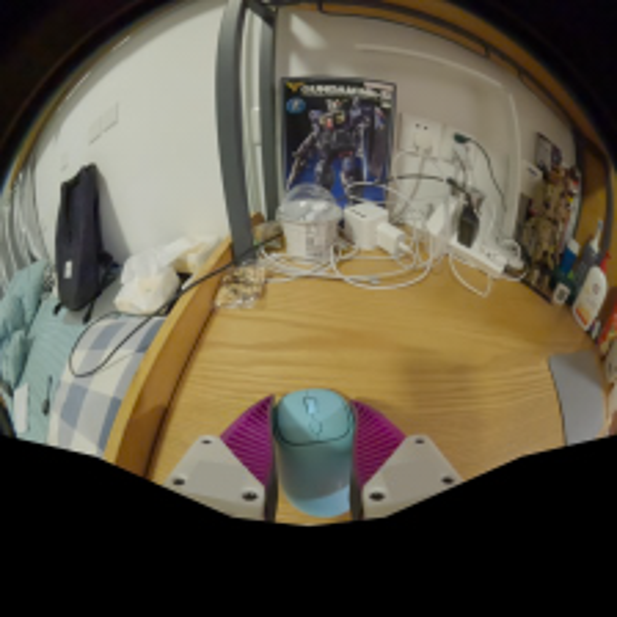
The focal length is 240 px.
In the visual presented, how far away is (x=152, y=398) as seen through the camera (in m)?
0.21

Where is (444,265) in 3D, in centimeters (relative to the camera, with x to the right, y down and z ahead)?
(25.7, -8.0, 40.0)

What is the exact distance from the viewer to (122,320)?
43.3 centimetres

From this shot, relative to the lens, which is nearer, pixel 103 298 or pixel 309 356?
pixel 309 356

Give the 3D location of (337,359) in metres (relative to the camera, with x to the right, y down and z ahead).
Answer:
(0.032, 0.059, 0.270)

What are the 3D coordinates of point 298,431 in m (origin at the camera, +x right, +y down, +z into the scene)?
(-0.005, 0.068, 0.120)

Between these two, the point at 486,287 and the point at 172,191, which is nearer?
the point at 486,287

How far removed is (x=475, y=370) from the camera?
242 mm

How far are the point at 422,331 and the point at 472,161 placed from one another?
47.1 centimetres

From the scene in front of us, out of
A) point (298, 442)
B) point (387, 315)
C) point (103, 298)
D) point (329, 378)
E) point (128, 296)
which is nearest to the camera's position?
point (298, 442)

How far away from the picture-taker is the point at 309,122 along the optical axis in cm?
35.5

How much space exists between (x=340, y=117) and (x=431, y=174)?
259mm

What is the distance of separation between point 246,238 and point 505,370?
444 mm

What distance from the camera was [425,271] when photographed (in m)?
0.39

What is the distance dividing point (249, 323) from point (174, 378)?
12.3 cm

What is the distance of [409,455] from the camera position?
0.273 ft

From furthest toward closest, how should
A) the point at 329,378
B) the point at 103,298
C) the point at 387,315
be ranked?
the point at 103,298 > the point at 387,315 > the point at 329,378

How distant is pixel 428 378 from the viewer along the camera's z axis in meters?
0.24

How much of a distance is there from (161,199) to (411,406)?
788mm

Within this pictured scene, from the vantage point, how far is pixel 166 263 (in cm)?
52.9

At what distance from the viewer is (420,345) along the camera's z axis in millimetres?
276

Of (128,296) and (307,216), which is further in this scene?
(128,296)

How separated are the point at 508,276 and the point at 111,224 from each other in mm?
1236
